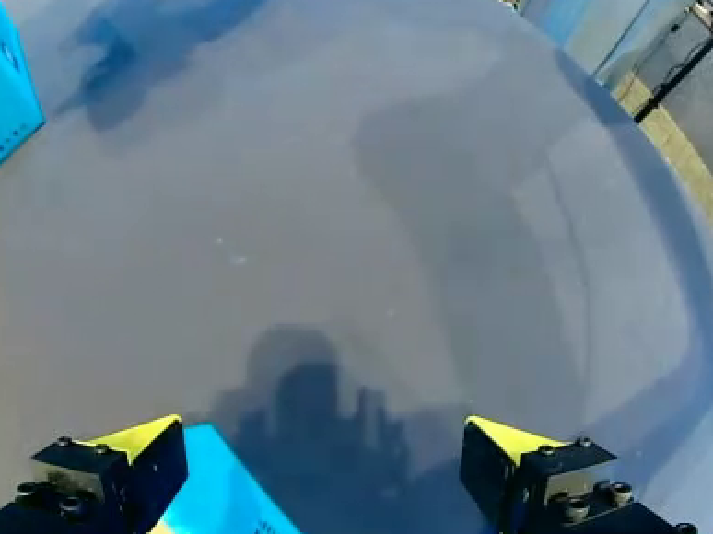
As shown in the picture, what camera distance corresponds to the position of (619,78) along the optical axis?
72.4cm

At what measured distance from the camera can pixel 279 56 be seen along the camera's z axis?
39.2 centimetres

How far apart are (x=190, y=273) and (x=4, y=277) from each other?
227 millimetres

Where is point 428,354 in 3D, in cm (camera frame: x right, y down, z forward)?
(5.9, 7.1, 30.8)

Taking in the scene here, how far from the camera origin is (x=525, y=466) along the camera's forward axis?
7.4 centimetres

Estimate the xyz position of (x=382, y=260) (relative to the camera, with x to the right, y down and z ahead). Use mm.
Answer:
(22, -5, 328)

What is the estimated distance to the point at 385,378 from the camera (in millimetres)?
299

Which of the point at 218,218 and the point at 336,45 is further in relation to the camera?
the point at 336,45

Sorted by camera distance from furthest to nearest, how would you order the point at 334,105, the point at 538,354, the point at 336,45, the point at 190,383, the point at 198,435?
1. the point at 336,45
2. the point at 334,105
3. the point at 538,354
4. the point at 190,383
5. the point at 198,435

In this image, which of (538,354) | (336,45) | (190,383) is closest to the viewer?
(190,383)

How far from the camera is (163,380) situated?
278 millimetres

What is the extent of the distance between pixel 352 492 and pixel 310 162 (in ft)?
0.94

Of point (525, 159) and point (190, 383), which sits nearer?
point (190, 383)

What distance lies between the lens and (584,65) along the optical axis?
2.345ft

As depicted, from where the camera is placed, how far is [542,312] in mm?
330

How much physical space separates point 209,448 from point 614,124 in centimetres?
59.2

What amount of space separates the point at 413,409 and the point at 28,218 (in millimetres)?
429

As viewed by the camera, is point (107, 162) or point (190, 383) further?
point (107, 162)

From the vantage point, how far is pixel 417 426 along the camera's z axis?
28.9 centimetres

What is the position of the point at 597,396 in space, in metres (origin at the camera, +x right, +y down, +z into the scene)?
(0.236, 0.123, 0.311)

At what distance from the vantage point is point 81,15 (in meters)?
0.41

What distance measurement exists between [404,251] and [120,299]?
252 millimetres

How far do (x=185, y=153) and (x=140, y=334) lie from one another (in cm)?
17.7
